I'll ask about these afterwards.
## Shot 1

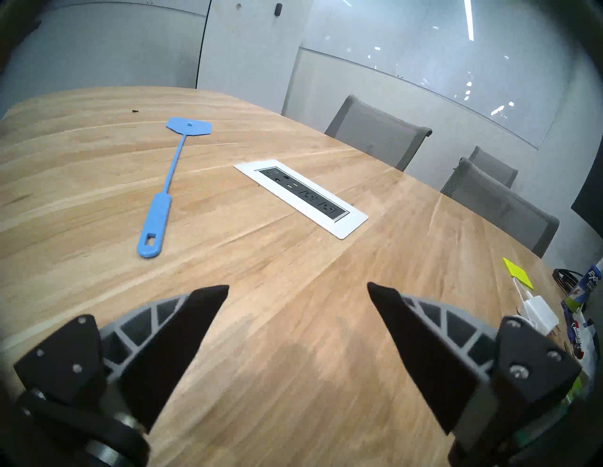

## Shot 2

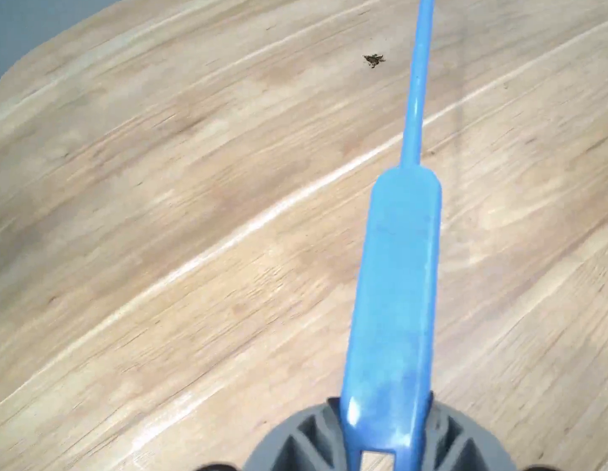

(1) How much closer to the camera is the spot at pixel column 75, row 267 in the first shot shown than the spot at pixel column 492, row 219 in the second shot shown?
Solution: 0.098 m.
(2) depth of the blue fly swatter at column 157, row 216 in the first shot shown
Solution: About 0.251 m.
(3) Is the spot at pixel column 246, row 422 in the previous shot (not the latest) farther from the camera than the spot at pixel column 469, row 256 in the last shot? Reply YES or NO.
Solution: NO.
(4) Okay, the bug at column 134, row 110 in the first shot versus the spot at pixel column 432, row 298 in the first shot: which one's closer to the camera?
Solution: The spot at pixel column 432, row 298 in the first shot.
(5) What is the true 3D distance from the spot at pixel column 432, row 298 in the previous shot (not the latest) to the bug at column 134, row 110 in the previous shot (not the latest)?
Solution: About 0.764 m.
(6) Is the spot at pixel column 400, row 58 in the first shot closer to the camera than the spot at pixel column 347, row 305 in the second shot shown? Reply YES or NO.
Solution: NO.
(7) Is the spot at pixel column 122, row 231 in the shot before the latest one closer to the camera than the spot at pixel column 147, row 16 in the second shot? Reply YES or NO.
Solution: YES.
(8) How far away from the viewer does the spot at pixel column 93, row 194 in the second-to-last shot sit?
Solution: About 0.251 m.
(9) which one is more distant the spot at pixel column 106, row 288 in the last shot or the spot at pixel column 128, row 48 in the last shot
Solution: The spot at pixel column 128, row 48 in the last shot.
